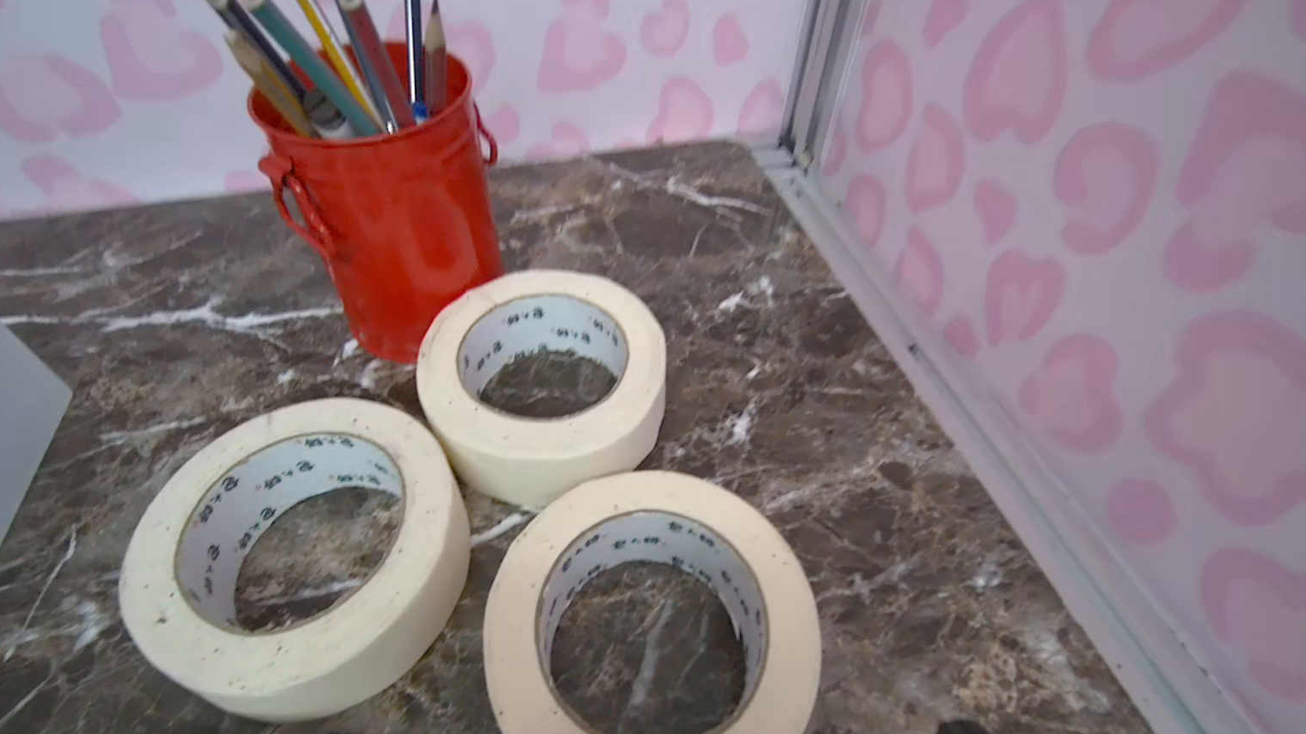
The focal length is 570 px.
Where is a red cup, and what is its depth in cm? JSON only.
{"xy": [416, 231], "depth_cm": 26.0}
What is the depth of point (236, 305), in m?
0.336
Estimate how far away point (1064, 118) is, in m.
0.309
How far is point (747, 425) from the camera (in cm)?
29.4
